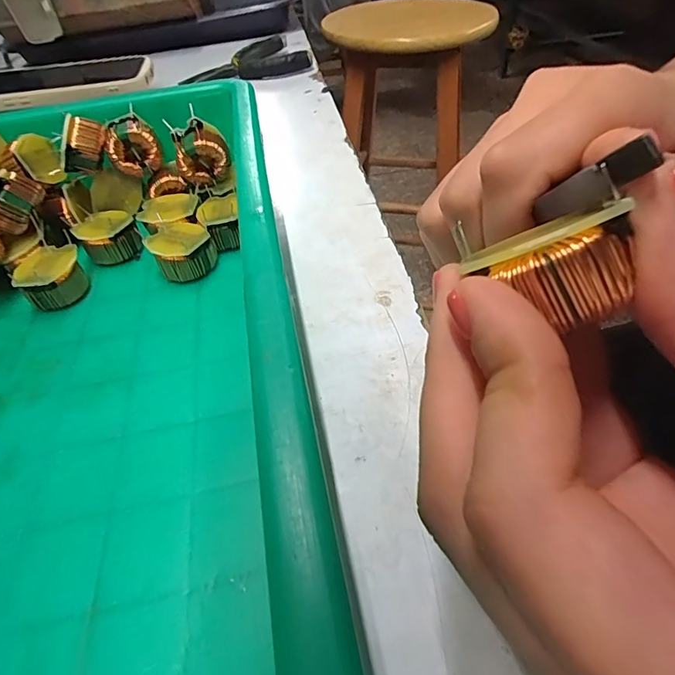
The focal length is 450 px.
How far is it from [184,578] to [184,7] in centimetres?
58.3

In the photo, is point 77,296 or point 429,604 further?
point 77,296

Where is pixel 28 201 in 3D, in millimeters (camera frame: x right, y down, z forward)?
(-148, -65, 208)

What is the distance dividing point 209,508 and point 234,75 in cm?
42.5

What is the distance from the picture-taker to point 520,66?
7.784ft

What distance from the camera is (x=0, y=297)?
0.723 ft

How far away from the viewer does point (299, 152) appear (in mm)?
321

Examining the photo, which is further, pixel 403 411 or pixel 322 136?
pixel 322 136

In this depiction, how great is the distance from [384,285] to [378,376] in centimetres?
5.3

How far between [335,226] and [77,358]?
143 millimetres

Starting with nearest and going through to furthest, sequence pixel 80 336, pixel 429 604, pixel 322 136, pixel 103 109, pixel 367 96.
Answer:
pixel 429 604 < pixel 80 336 < pixel 103 109 < pixel 322 136 < pixel 367 96

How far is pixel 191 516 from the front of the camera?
0.460 feet

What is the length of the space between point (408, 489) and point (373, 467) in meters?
0.013

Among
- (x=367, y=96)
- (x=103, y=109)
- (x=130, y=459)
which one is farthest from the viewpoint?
(x=367, y=96)

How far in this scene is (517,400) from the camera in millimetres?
69

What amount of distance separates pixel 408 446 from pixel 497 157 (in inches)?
3.66

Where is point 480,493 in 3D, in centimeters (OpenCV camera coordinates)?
(2.1, 2.3, 6.7)

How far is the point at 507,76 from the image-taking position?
243.3 centimetres

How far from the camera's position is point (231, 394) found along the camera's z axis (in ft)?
0.555

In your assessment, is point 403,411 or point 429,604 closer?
point 429,604

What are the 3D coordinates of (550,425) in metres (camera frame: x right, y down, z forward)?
(0.030, 0.012, 0.065)

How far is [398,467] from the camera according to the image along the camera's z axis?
0.485 feet

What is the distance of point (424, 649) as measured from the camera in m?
0.114
